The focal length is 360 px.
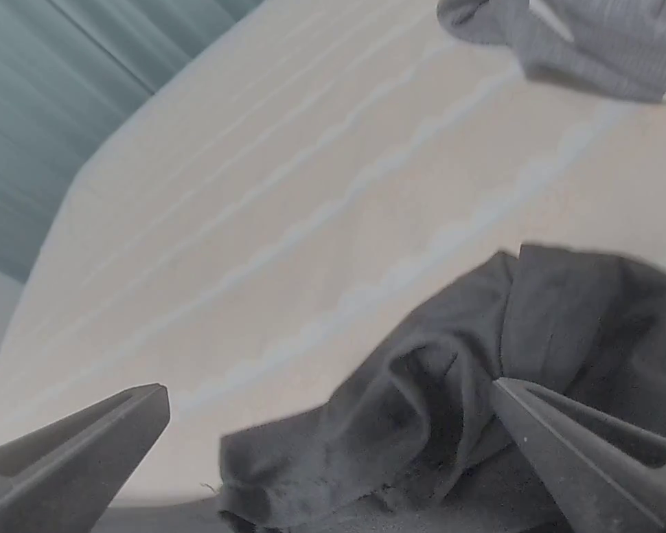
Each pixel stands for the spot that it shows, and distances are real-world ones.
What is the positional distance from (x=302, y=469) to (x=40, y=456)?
0.122m

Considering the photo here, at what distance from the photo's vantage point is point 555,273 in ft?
0.419

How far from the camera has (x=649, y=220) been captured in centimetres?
11.8

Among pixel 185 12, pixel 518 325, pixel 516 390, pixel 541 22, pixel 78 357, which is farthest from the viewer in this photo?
pixel 185 12

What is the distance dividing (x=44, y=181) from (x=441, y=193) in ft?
6.102

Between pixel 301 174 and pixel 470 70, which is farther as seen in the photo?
pixel 301 174

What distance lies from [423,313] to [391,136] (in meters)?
0.131

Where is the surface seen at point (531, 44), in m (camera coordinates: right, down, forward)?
(0.113, -0.120, 0.159)

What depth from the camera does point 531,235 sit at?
0.147 metres

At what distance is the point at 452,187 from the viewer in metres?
0.182

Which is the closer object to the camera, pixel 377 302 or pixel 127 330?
pixel 377 302

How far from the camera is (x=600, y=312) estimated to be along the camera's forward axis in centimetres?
10.9

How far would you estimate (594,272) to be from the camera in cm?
11.7

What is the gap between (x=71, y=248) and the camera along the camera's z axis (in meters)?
0.577

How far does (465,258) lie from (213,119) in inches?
16.36

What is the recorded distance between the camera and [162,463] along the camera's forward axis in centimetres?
20.1

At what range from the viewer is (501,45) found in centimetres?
20.6

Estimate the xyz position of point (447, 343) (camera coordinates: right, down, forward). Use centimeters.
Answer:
(4.5, 3.1, 13.9)

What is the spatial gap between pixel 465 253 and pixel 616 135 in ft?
0.320

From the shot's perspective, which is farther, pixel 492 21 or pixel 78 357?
pixel 78 357

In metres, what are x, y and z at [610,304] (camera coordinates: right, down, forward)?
(0.098, 0.016, 0.108)

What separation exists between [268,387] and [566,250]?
0.518 ft

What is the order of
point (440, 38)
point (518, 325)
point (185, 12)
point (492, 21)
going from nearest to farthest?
point (518, 325), point (492, 21), point (440, 38), point (185, 12)
